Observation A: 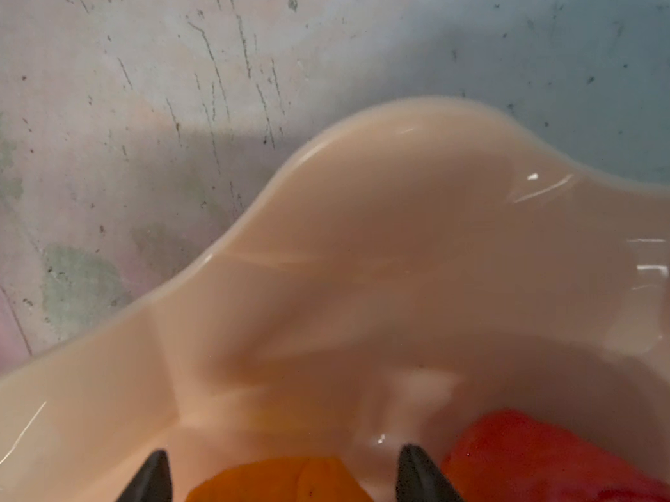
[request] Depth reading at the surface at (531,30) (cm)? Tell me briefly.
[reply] 13.2 cm, roughly.
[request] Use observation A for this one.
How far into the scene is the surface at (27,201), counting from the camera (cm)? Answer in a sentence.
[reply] I'd estimate 13.3 cm.
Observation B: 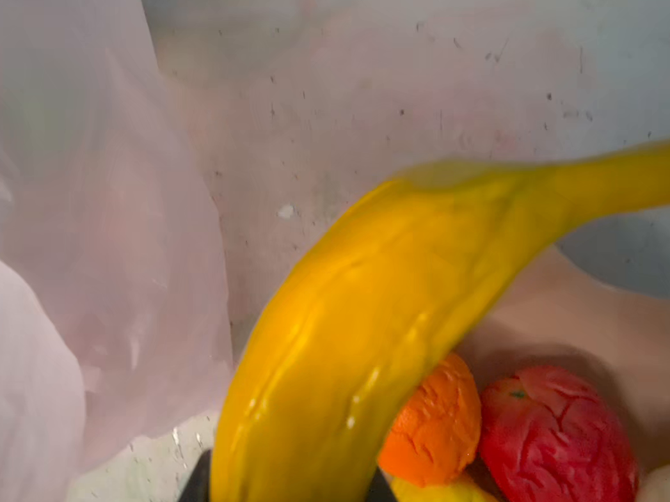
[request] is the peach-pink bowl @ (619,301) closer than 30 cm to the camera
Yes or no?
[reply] yes
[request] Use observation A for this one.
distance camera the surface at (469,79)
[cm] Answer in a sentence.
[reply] I'd estimate 13.4 cm.
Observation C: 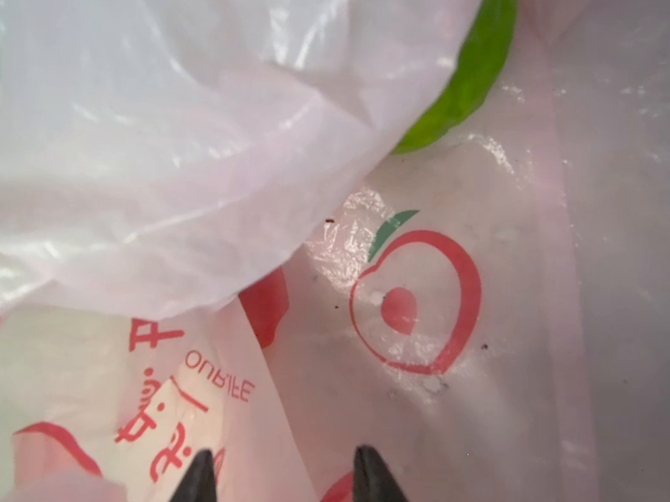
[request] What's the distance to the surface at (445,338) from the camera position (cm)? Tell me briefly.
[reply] 16.9 cm, roughly.
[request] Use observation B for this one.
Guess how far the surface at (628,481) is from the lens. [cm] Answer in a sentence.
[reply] The camera is 22.4 cm from the surface at (628,481).
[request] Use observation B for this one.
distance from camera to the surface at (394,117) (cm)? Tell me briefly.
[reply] About 31.7 cm.
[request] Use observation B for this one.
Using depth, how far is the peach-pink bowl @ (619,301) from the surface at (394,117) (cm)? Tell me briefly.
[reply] Somewhere around 16.9 cm.
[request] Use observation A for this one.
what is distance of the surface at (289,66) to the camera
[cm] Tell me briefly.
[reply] About 13.0 cm.
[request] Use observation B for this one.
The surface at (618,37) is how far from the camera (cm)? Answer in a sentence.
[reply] I'd estimate 30.7 cm.
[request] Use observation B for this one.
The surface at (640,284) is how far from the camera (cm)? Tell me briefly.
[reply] 29.0 cm or so.
